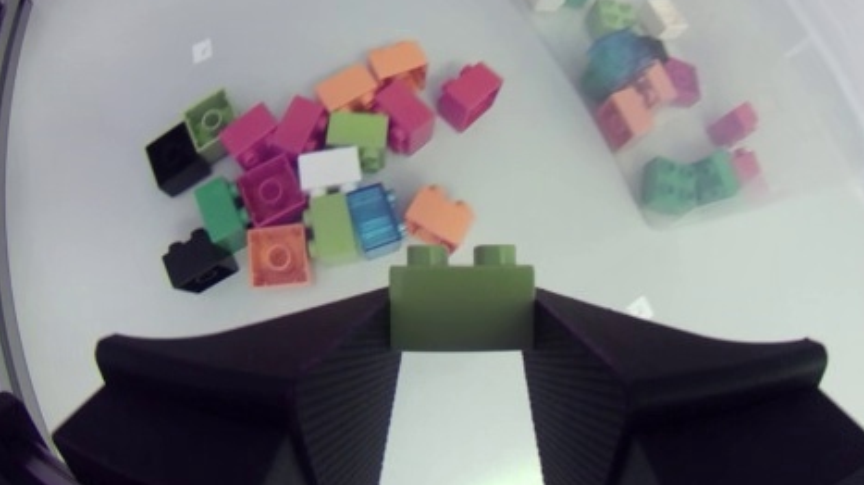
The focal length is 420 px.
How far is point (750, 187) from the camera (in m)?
0.156
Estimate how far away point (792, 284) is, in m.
0.274
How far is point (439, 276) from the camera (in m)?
0.092
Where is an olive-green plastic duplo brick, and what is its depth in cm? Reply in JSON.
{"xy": [463, 284], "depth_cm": 9.2}
